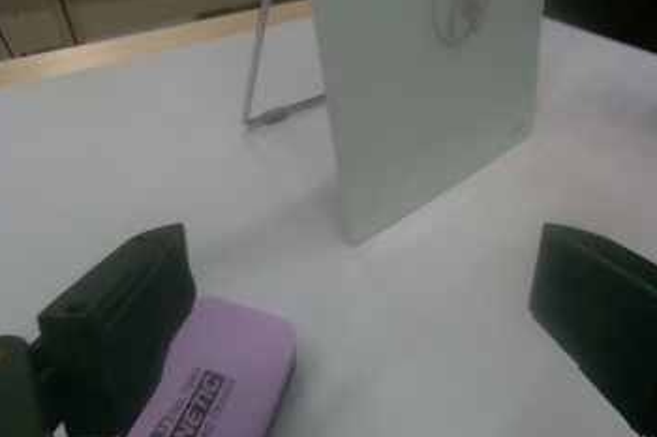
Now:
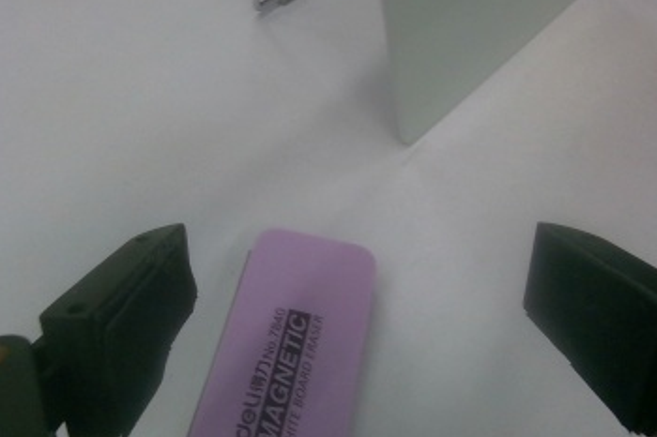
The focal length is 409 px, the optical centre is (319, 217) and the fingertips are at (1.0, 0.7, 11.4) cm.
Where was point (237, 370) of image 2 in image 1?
[142, 422]
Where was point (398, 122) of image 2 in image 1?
[345, 223]
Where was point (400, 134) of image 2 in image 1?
[348, 234]
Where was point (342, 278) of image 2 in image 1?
[263, 347]
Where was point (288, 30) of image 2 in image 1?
[269, 144]
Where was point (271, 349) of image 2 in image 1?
[178, 406]
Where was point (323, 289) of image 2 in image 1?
[242, 355]
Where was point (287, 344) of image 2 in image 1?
[195, 403]
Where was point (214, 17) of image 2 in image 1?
[209, 127]
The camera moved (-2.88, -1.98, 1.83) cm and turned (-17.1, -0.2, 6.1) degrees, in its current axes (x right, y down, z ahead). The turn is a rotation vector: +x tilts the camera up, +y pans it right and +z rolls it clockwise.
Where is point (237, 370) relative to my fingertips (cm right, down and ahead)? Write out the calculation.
In image 1: (142, 422)
Lens distortion: small
With the camera's turn undone = (142, 422) rotated by (17.1, 0.2, -6.1) degrees = (175, 301)
Shift in y = 301 - 370 = -69 px
Pixels from centre = 301 - 217 = 84 px
Depth = (focal length × move down - pixels from centre × move ahead) / shift = (409 × (-1.98) - 84 × 1.83) / (-69) = (-809.82 - 153.72) / (-69) = -963.54 / (-69) = 14.0 cm
Right of the camera = (x - centre x) × depth / focal length = (237 - 319) × 14.0 / 409 = -2.8 cm
Down from the camera = (y - centre y) × depth / focal length = (370 - 217) × 14.0 / 409 = 5.2 cm
From the fingertips = (right, down, depth) - fingertips = (-2.8, 5.2, 14.0) - (1.0, 0.7, 11.4) = (-3.8, 4.5, 2.6) cm
Would the fingertips close on that exact spot? no
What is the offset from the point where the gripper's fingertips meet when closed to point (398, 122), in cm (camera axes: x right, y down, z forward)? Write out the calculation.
In image 1: (345, 223)
Lens distortion: small
With the camera's turn undone = (345, 223) rotated by (17.1, 0.2, -6.1) degrees = (341, 95)
Shift in x = 341 - 398 = -57 px
Pixels from centre = 341 - 319 = 22 px
Depth = (focal length × move right - pixels from centre × move ahead) / shift = (409 × (-2.88) - 22 × 1.83) / (-57) = (-1177.92 - 40.26) / (-57) = -1218.18 / (-57) = 21.4 cm
Right of the camera = (x - centre x) × depth / focal length = (398 - 319) × 21.4 / 409 = 4.1 cm
Down from the camera = (y - centre y) × depth / focal length = (122 - 217) × 21.4 / 409 = -5.0 cm
From the fingertips = (right, down, depth) - fingertips = (4.1, -5.0, 21.4) - (1.0, 0.7, 11.4) = (3.1, -5.7, 10.0) cm
Would the fingertips close on that exact spot? no
